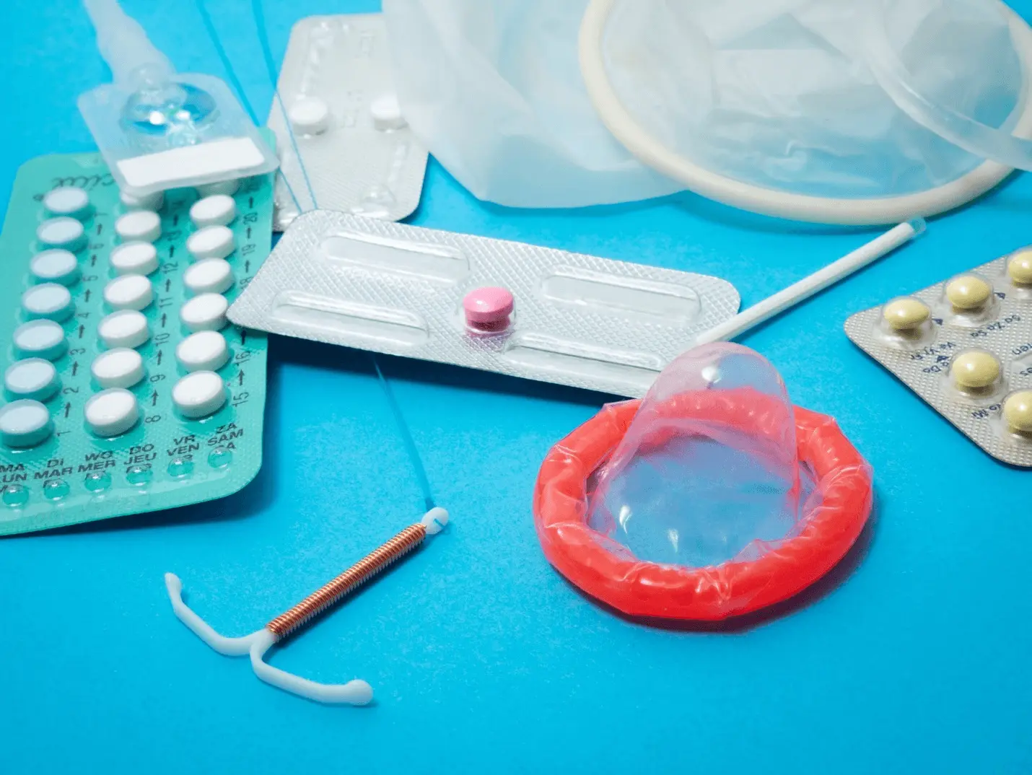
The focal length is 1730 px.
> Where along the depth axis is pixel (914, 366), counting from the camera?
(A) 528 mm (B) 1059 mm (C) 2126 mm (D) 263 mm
(D) 263 mm
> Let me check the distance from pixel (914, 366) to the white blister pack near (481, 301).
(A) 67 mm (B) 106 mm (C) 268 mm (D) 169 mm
(A) 67 mm
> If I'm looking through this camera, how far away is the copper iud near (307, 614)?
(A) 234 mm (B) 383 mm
(A) 234 mm
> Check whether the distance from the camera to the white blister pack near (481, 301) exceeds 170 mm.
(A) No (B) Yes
(B) Yes
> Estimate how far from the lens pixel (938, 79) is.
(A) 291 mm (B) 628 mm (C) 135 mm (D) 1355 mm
(A) 291 mm
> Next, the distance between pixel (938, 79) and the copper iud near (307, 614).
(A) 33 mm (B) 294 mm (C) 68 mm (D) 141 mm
(D) 141 mm
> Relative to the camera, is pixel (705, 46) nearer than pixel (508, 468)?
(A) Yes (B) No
(B) No
